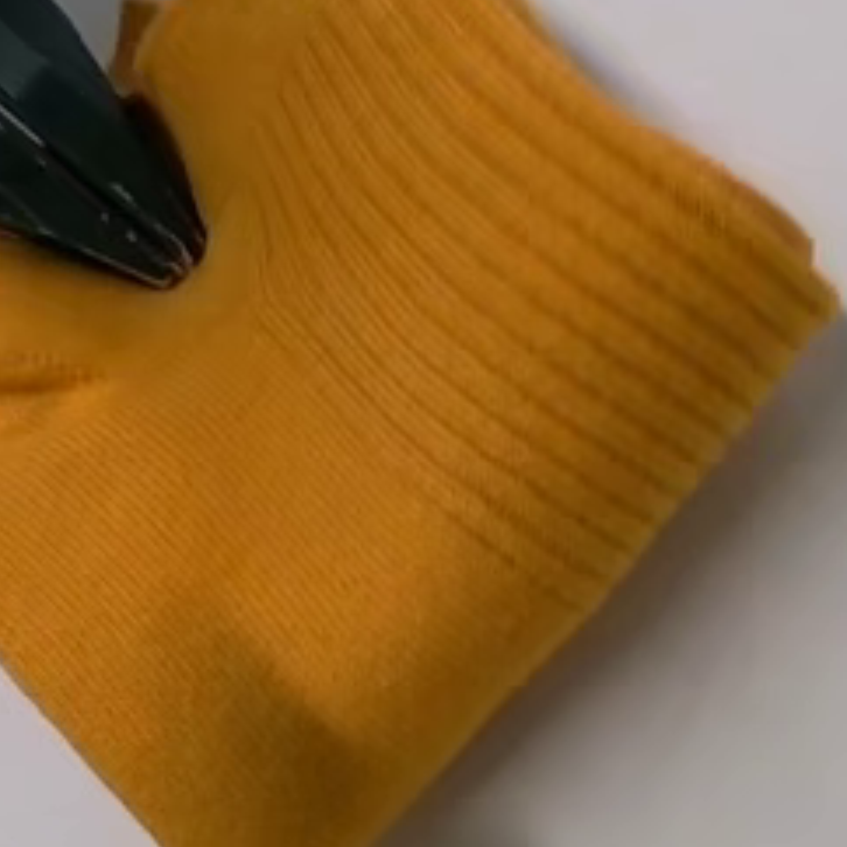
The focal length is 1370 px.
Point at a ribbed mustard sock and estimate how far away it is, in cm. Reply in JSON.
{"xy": [292, 502], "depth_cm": 14.0}
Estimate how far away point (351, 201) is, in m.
0.145
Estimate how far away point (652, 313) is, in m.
0.122
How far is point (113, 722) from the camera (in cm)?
13.7
